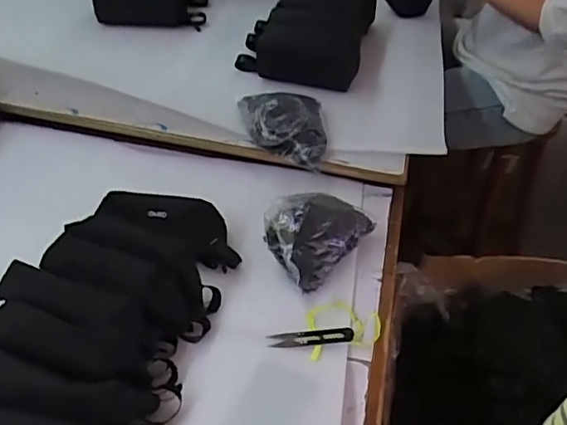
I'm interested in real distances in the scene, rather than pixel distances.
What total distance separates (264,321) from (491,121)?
0.83 metres

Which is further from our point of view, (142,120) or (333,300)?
(142,120)

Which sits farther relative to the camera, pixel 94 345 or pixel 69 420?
pixel 94 345

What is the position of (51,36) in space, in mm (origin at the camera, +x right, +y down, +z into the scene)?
(-467, -354, 1136)

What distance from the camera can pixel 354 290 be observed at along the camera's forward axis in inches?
29.39

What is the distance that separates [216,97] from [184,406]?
597mm

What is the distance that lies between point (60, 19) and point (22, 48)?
5.08 inches

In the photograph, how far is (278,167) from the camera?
0.91 meters

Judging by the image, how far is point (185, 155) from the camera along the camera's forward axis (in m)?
0.93

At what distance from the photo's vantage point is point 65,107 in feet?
3.17

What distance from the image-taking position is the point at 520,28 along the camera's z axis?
1189 millimetres

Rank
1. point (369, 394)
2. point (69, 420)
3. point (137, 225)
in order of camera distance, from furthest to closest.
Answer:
point (137, 225)
point (369, 394)
point (69, 420)

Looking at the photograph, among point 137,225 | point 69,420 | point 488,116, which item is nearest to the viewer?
point 69,420

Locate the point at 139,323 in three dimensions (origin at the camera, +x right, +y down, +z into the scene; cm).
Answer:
(-16.6, 12.8, 64.9)

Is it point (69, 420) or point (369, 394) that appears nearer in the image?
point (69, 420)

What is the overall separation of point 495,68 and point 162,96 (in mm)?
705

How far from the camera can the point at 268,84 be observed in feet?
3.23

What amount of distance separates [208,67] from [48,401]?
687 millimetres

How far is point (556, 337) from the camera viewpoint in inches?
37.60

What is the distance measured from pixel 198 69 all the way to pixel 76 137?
0.26 meters

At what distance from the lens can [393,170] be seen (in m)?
0.91

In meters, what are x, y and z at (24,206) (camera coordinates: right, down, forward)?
(-0.369, -0.009, 0.802)

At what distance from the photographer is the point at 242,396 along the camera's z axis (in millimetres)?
620
